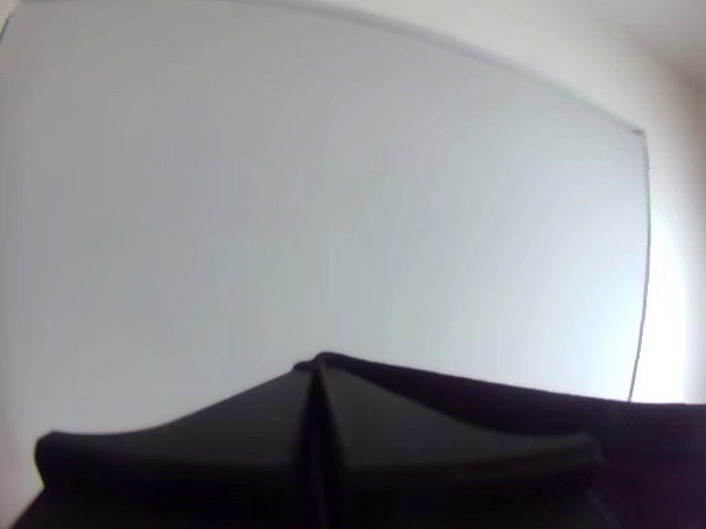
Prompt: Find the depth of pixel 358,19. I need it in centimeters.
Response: I'd say 77.0 centimeters.

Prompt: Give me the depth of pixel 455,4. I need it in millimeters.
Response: 834 millimeters, roughly.

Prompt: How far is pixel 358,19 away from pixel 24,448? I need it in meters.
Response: It's about 1.177 meters.

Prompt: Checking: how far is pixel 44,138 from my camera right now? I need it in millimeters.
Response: About 604 millimeters.

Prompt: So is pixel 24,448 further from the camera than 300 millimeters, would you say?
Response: Yes

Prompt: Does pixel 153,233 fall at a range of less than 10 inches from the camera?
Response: No

